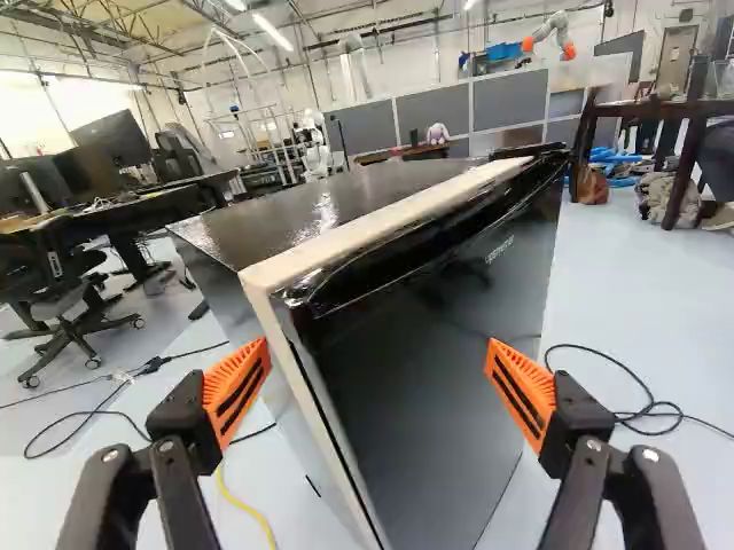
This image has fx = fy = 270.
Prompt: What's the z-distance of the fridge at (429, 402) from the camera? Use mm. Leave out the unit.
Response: 275

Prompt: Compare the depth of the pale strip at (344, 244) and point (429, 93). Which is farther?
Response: point (429, 93)

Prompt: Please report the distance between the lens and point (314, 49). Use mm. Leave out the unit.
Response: 6084

